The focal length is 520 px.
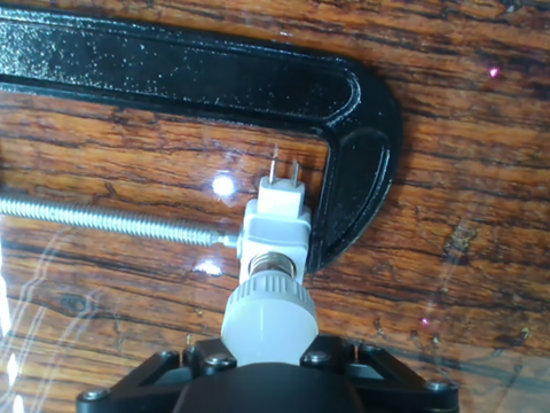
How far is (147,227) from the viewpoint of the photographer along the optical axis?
32.9 centimetres

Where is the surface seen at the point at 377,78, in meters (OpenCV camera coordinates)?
(0.055, -0.068, 0.276)

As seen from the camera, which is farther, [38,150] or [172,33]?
[38,150]

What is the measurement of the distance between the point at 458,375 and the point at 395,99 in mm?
242

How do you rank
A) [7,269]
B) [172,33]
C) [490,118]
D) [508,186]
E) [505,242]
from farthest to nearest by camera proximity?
[7,269] > [505,242] > [508,186] > [490,118] > [172,33]

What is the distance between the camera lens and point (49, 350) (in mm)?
433

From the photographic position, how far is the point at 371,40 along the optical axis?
27.6cm

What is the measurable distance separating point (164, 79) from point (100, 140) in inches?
2.62

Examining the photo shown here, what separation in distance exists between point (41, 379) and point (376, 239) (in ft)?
1.040

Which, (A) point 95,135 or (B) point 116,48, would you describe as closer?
(B) point 116,48

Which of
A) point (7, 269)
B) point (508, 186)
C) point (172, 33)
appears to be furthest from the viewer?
point (7, 269)

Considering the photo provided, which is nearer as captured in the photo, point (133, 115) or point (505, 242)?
point (133, 115)

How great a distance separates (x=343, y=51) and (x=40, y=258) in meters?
0.259

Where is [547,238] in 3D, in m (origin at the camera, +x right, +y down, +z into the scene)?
(0.176, 0.020, 0.335)

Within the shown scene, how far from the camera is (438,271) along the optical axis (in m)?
0.357

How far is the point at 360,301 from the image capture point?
14.86 inches

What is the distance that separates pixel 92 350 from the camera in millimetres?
429

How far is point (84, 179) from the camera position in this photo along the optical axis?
1.108ft

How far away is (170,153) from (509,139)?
0.202 meters

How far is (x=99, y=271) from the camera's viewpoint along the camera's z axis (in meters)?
0.381

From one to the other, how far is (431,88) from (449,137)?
33mm

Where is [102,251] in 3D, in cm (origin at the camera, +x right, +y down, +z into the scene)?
(-12.2, 3.2, 37.0)

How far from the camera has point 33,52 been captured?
0.281 meters
